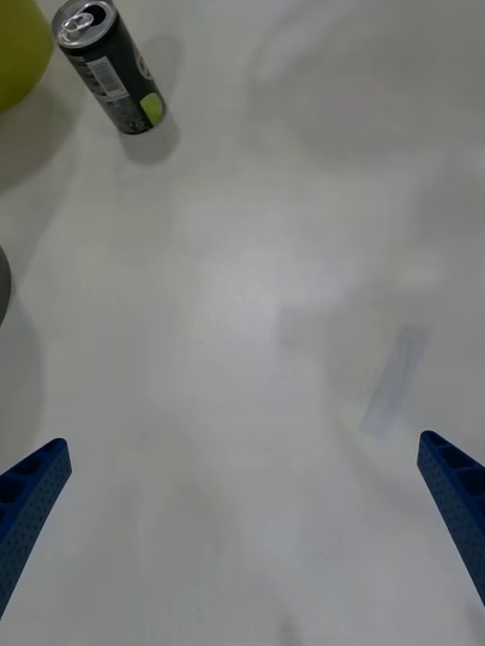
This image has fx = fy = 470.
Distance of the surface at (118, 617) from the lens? 12.5 inches
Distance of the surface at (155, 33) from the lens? 18.7 inches
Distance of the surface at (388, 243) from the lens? 14.1 inches
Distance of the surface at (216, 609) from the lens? 12.1 inches
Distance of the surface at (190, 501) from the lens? 13.1 inches
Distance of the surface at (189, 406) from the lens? 14.0 inches
